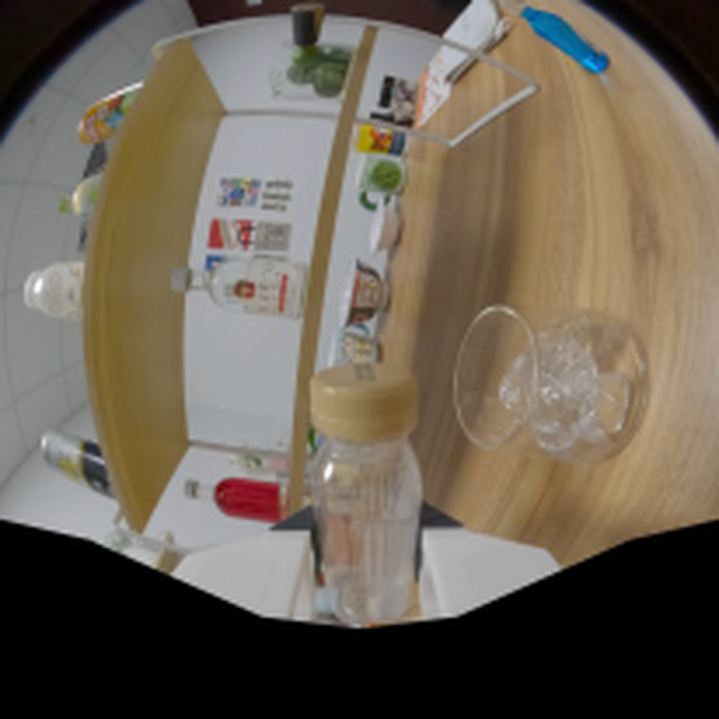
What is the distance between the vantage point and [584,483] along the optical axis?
128 mm

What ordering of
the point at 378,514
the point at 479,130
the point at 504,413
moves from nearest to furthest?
the point at 378,514 → the point at 504,413 → the point at 479,130

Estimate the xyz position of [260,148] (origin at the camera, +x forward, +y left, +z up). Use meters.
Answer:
(1.616, 0.676, 1.429)

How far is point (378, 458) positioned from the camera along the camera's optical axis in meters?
0.088

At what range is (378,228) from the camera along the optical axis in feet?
1.885

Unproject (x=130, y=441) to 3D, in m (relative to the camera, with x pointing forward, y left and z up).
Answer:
(0.218, 0.214, -0.078)

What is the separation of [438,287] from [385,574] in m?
0.343

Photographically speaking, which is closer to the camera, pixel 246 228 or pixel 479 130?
pixel 479 130

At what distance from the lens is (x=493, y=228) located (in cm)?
25.0

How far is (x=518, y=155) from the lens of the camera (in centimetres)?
19.9

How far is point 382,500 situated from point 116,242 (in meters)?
0.248

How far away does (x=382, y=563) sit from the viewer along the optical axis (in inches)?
3.68

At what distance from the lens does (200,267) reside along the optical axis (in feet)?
5.902

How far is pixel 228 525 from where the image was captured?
3.536 feet

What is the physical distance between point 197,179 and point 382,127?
0.815 ft

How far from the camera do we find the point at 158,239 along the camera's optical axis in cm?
23.5

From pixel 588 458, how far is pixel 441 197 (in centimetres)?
38.1

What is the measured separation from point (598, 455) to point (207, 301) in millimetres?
2155

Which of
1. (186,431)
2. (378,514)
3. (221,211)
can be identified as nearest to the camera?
(378,514)

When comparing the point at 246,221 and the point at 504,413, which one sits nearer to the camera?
the point at 504,413

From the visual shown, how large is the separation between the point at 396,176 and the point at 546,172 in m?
0.448

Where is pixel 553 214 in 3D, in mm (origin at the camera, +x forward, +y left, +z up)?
(169, -141, 104)

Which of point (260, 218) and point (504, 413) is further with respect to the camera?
point (260, 218)
